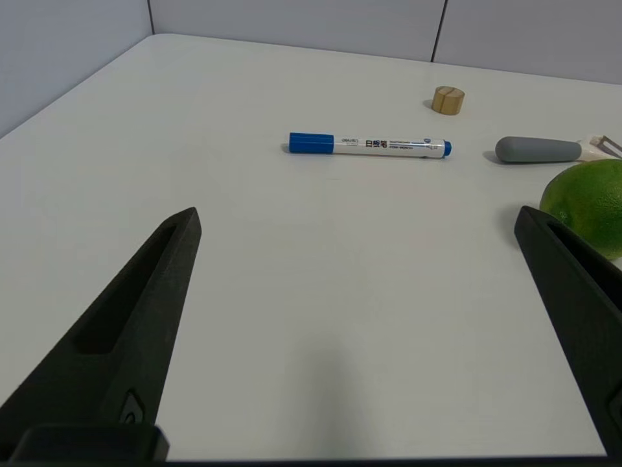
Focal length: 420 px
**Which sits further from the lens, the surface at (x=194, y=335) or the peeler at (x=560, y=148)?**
The peeler at (x=560, y=148) is more distant.

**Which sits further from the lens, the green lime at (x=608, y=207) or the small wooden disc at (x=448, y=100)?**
The small wooden disc is more distant.

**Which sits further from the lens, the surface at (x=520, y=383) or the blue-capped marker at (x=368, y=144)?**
The blue-capped marker at (x=368, y=144) is more distant.

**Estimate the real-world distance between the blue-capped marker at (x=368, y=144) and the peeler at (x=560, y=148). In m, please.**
It's about 0.180 m.

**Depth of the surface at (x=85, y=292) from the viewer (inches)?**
Roughly 9.3 in.

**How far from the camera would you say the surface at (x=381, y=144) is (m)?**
Estimated at 0.362 m.

